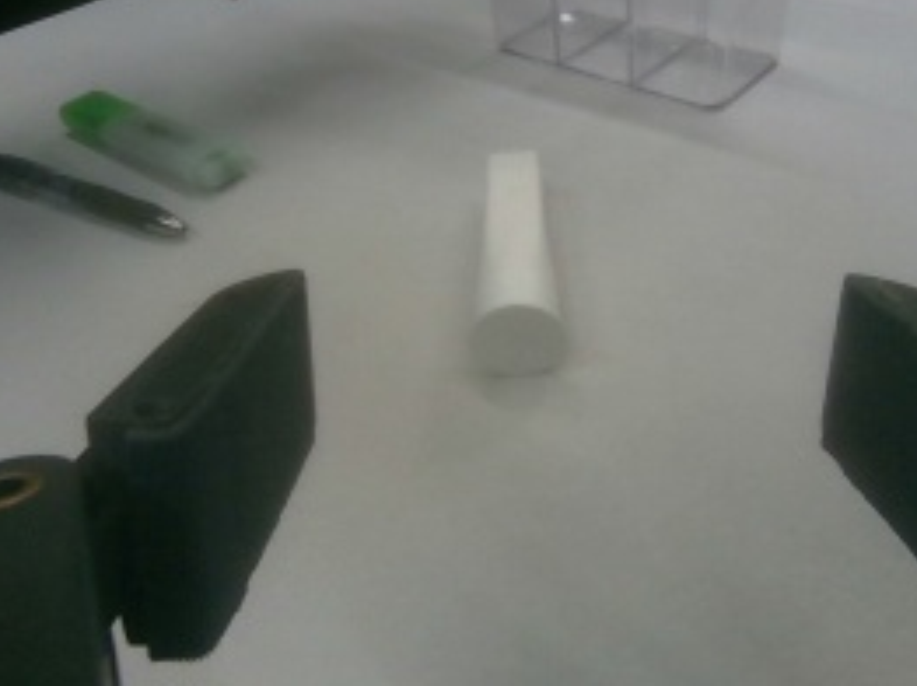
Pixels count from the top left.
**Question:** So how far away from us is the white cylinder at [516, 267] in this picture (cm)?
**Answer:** 21.8 cm

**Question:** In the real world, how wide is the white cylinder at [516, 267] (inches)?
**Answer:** 0.8 in

